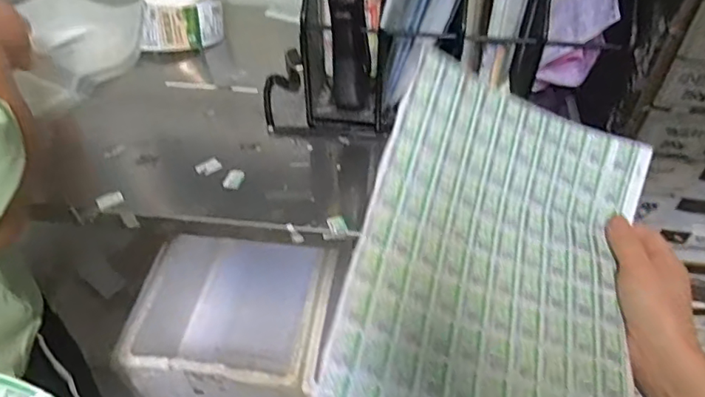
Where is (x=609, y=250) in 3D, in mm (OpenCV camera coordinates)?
(202, 42, 420)

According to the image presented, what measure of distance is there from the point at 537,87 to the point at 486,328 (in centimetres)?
38.8

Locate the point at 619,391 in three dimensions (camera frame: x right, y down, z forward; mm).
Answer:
(177, 128, 348)

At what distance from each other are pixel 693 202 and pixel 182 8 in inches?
26.71

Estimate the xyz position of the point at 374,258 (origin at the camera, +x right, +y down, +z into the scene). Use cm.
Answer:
(1.5, 4.1, 36.0)

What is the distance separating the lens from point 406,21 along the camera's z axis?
585 millimetres

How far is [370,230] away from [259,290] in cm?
84.0

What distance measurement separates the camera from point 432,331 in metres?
0.35

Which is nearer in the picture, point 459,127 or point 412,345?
point 412,345

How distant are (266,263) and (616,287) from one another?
86.5 centimetres

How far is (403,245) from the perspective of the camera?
1.221 feet

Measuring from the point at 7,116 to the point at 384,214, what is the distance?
297 mm

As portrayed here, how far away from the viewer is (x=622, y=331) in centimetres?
37.9

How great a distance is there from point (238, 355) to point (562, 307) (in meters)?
0.79

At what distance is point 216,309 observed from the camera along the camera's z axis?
1158 millimetres

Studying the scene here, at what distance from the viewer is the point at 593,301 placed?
15.18 inches

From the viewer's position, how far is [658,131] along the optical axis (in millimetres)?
527

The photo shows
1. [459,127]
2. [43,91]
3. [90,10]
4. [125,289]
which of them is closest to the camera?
[459,127]

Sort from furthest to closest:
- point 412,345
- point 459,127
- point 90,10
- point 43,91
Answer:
point 90,10
point 43,91
point 459,127
point 412,345

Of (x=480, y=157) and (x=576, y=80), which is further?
(x=576, y=80)

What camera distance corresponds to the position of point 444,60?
0.43 meters

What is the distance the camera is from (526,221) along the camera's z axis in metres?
0.42
